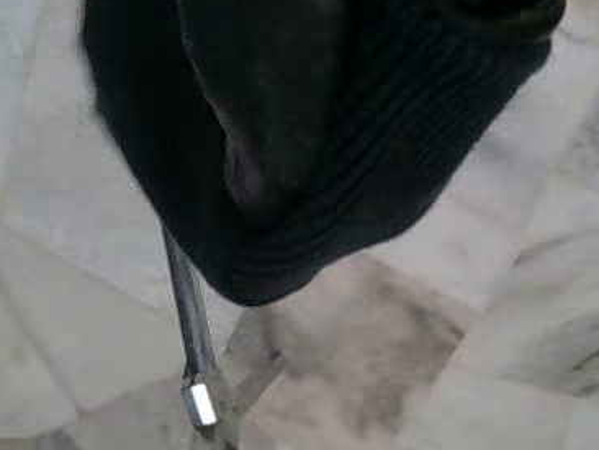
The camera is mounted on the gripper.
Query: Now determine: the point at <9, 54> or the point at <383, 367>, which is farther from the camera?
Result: The point at <383, 367>
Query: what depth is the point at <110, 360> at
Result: About 83.8 cm
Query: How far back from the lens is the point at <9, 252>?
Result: About 75.8 cm
